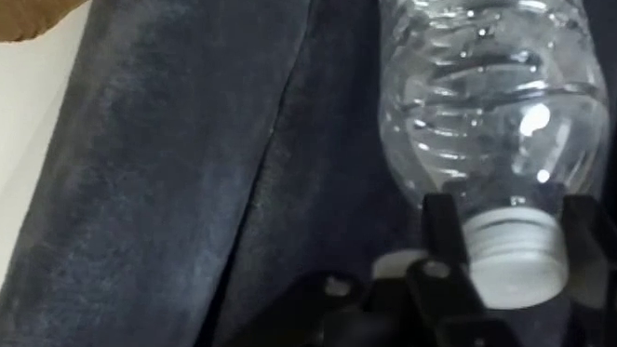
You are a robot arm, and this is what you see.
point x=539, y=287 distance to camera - 16cm
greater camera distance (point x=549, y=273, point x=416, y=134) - Point x=416, y=134
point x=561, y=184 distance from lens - 17cm
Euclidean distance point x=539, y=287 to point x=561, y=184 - 3cm
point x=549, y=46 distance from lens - 17cm
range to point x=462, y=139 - 17cm
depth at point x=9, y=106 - 157cm
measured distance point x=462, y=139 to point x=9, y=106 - 157cm
